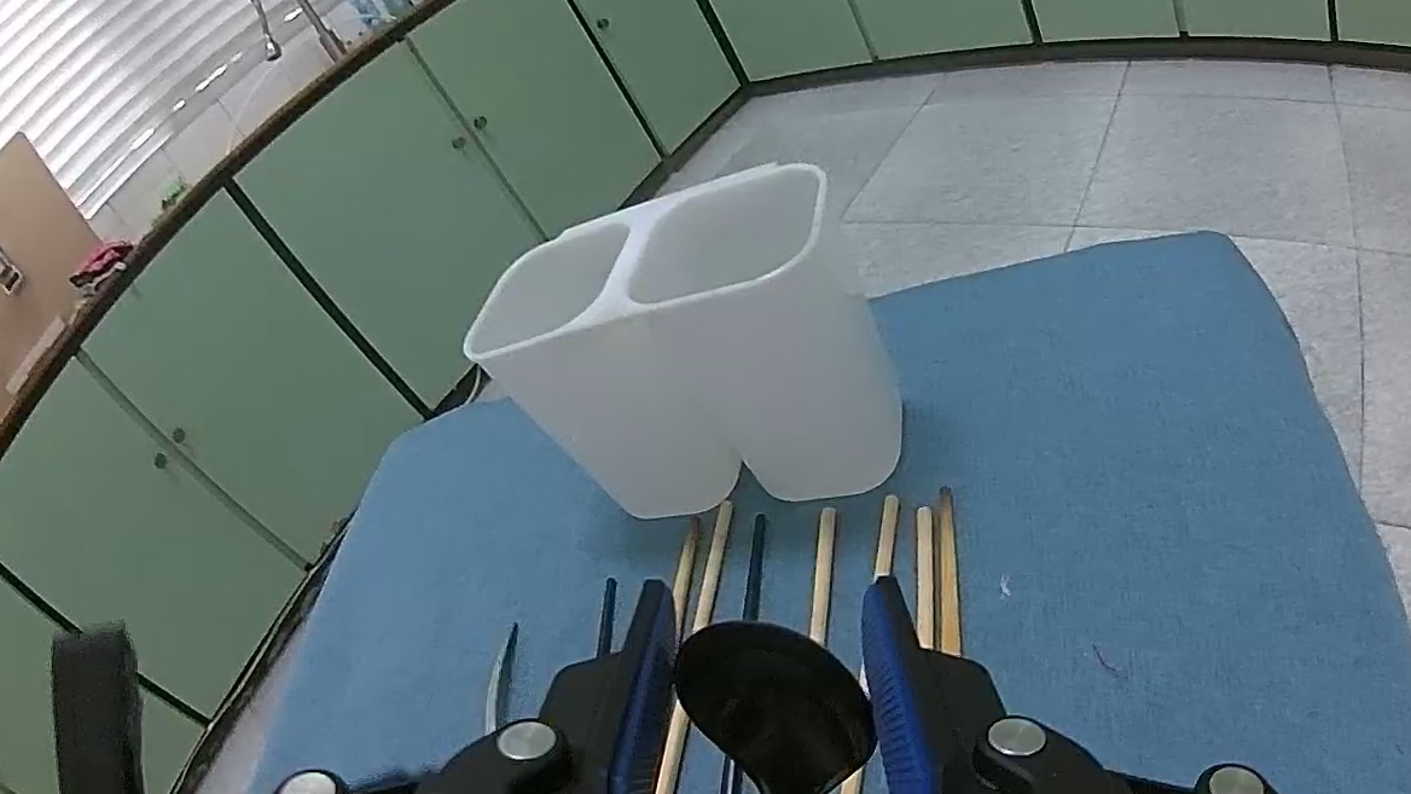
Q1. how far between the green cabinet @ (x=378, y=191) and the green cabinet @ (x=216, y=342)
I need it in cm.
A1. About 45.1 cm.

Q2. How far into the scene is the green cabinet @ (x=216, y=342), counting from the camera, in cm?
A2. I'd say 110.9 cm.

